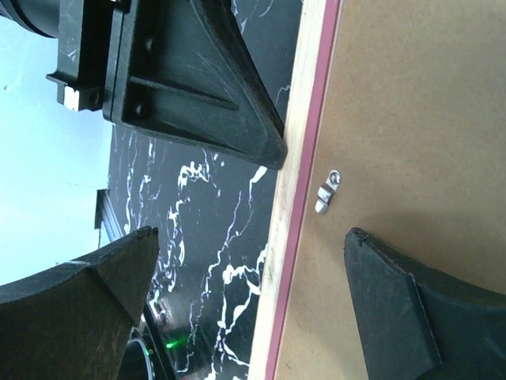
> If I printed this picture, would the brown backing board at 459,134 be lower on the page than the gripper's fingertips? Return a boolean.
false
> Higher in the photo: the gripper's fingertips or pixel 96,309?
the gripper's fingertips
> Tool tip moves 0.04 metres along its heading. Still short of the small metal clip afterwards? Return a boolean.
false
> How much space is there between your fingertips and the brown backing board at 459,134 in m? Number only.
0.09
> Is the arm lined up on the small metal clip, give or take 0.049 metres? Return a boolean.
true
